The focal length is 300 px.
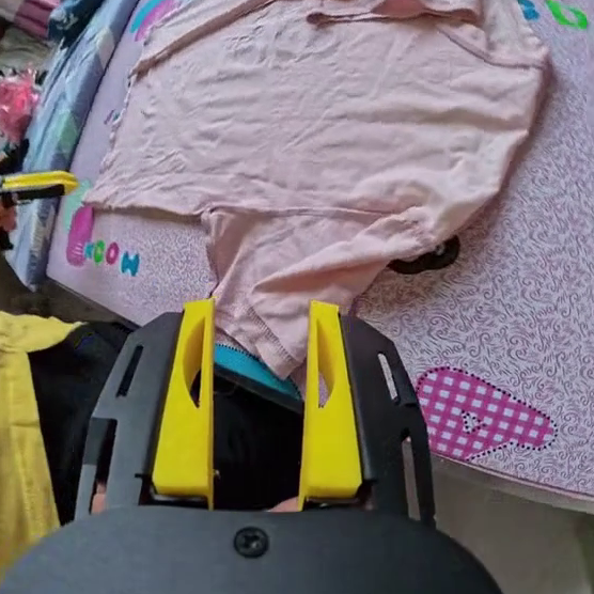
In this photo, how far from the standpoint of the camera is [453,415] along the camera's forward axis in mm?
185

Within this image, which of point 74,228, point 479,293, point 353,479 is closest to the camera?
point 353,479

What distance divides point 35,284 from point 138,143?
1.397ft

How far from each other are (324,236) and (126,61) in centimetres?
63.2

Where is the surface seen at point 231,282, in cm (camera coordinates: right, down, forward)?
(-5.8, -1.3, 26.4)

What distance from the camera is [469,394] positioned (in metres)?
0.18

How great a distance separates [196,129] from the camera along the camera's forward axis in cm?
31.9

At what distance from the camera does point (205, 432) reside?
0.07 m

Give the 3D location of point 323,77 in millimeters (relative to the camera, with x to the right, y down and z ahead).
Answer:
(32, -205, 243)

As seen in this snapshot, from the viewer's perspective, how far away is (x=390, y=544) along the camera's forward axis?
0.144ft

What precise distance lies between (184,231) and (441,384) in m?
0.28

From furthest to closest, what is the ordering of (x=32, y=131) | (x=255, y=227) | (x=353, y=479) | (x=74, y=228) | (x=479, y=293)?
(x=32, y=131), (x=74, y=228), (x=255, y=227), (x=479, y=293), (x=353, y=479)

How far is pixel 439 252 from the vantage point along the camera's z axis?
19.8 cm

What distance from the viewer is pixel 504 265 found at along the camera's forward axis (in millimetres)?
177

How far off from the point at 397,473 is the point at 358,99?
265mm

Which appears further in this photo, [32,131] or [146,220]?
[32,131]

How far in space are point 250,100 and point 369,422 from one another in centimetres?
32.5

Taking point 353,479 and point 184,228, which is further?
point 184,228

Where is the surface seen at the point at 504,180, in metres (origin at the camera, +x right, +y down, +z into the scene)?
(0.146, -0.080, 0.176)

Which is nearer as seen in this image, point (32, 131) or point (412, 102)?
point (412, 102)

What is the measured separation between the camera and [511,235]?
0.574 ft

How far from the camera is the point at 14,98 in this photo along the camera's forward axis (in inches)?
29.48

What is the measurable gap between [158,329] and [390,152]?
20.7cm
